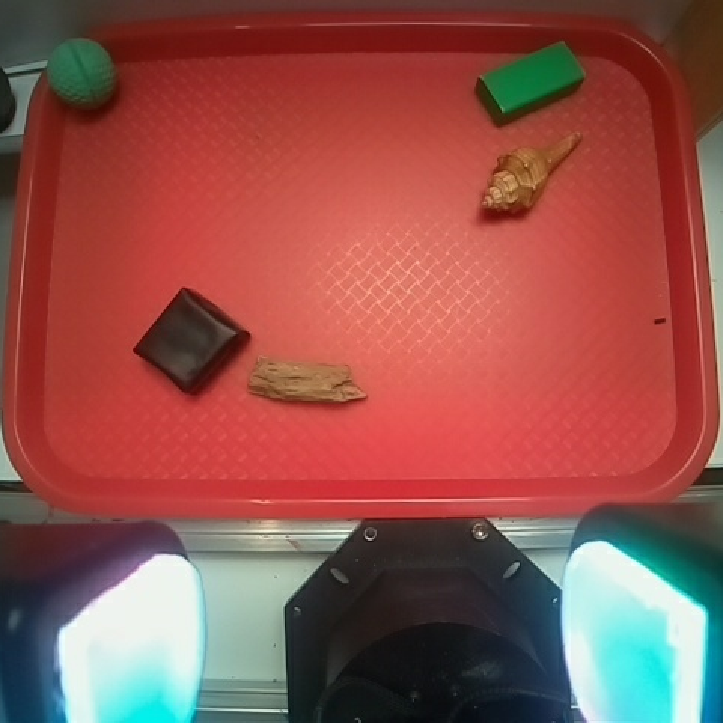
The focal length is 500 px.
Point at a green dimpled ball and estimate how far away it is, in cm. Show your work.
Location: (80, 71)
Opposite edges: (82, 38), (82, 109)
Size in pixels = 109 - 38 = 71 px
Physical size: about 4.3 cm
Depth = focal length * physical size / size in pixels = 500 * 4.3 / 71 = 30.3 cm
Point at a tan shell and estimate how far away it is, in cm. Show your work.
Location: (526, 175)
Opposite edges: (508, 154), (546, 181)
Size in pixels = sqrt((546 - 508)^2 + (181 - 154)^2) = 47 px
Physical size: about 2.7 cm
Depth = focal length * physical size / size in pixels = 500 * 2.7 / 47 = 28.7 cm
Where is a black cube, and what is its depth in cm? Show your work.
Location: (190, 339)
Opposite edges: (166, 374), (218, 309)
Size in pixels = sqrt((218 - 166)^2 + (374 - 309)^2) = 83 px
Physical size: about 4.6 cm
Depth = focal length * physical size / size in pixels = 500 * 4.6 / 83 = 27.7 cm
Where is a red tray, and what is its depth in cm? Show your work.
Location: (360, 482)
Opposite edges: (10, 272), (706, 262)
Size in pixels = sqrt((706 - 10)^2 + (272 - 262)^2) = 696 px
Physical size: about 40.6 cm
Depth = focal length * physical size / size in pixels = 500 * 40.6 / 696 = 29.2 cm
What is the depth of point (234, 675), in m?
0.275
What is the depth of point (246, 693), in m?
0.274
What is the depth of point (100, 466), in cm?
28.6
